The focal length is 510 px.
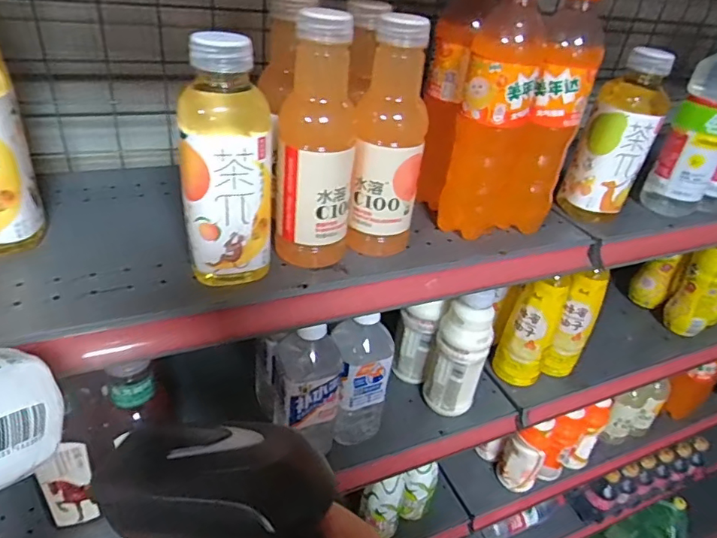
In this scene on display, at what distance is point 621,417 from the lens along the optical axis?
1.00 meters

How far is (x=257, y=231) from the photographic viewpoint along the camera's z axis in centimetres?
39.5

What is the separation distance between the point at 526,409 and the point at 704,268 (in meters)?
0.38

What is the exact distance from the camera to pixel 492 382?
748 millimetres

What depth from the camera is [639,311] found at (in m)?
0.91

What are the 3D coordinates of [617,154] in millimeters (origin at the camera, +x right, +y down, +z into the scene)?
(273, -121, 537)

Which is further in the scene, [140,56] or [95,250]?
[140,56]

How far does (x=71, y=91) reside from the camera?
1.726 ft

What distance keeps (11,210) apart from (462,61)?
0.40 meters

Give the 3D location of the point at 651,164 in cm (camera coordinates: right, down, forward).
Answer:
(35.1, -12.5, 61.2)

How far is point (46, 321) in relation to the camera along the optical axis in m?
0.36

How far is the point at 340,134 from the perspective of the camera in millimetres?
402

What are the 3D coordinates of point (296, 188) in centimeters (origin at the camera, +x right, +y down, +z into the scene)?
(-5.0, -6.4, 40.7)

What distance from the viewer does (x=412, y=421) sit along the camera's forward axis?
2.294 ft

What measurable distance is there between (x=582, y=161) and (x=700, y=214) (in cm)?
20.4

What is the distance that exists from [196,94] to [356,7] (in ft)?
0.59

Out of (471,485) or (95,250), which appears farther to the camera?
(471,485)

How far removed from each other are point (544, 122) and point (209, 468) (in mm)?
412

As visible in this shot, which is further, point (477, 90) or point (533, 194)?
point (533, 194)

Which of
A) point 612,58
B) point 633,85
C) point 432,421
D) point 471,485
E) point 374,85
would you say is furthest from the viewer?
point 471,485

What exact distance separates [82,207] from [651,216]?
650mm

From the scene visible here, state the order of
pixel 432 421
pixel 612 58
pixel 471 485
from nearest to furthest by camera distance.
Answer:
pixel 432 421, pixel 612 58, pixel 471 485

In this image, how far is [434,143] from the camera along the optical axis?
53.2 cm
